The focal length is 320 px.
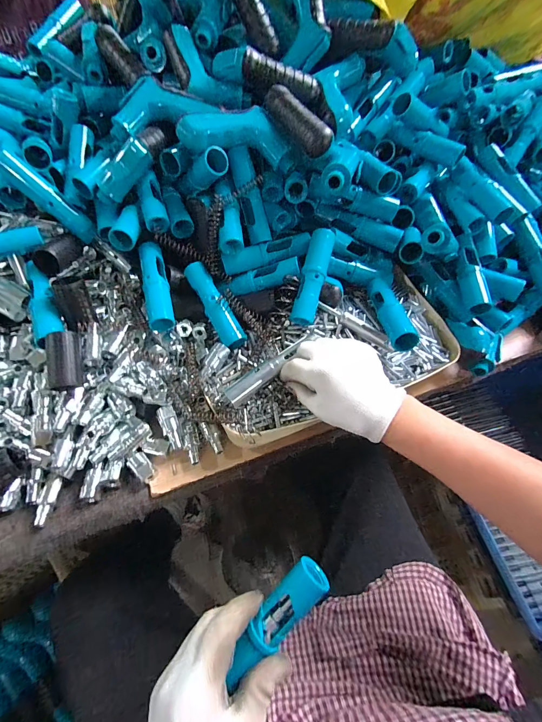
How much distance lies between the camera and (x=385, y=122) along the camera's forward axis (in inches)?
19.82

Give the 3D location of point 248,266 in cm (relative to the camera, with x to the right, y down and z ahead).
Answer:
(-3.1, -12.7, 43.3)

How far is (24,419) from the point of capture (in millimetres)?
380

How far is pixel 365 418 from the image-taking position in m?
0.314

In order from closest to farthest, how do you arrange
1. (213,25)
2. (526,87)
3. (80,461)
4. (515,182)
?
(80,461) < (213,25) < (515,182) < (526,87)

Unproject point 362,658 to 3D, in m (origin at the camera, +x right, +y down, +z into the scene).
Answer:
(0.103, 0.336, 0.366)

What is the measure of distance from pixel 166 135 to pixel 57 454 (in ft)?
1.401

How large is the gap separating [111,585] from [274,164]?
0.702 metres

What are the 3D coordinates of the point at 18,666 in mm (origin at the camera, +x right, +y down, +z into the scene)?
(-484, 585, 620)

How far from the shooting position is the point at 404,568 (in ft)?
1.455

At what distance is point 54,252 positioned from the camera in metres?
0.404

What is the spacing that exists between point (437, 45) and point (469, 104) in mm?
210

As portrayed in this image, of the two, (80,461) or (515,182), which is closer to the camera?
(80,461)

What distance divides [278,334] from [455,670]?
0.435 m

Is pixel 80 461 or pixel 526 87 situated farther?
pixel 526 87

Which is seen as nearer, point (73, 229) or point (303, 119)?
point (303, 119)

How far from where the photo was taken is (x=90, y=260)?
1.563ft

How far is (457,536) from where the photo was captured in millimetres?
688

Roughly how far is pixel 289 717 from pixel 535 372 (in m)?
0.747

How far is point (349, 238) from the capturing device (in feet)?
1.467

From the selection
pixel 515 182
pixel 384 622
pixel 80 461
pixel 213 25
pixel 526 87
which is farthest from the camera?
pixel 526 87

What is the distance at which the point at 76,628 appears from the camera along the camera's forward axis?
481 millimetres

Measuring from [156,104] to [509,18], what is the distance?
0.843 m
